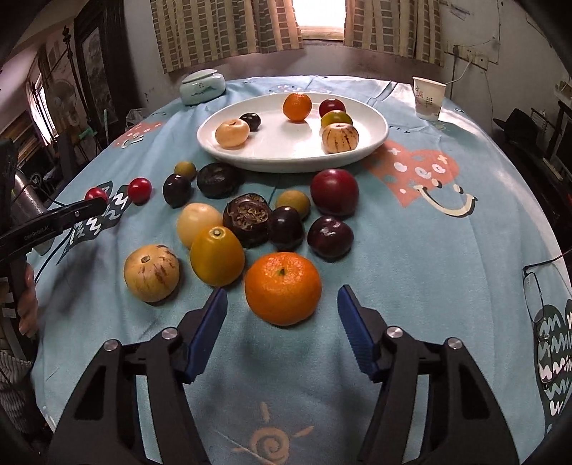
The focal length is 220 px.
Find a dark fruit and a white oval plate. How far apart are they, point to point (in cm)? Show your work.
Dark fruit: pixel (330, 238), depth ≈ 14.8 cm
White oval plate: pixel (282, 146), depth ≈ 26.1 cm
Difference in the image plane ≈ 11.8 cm
Depth difference = 26.1 - 14.8 = 11.3 cm
Straight-line distance = √(difference in the image plane² + depth difference²) = √(11.8² + 11.3²) = 16.3 cm
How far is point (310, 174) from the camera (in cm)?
22.0
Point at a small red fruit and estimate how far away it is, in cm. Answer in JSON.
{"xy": [139, 187], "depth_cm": 22.1}
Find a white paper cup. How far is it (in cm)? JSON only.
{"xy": [429, 92], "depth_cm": 27.9}
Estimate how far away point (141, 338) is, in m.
0.122
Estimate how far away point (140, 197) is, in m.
0.224
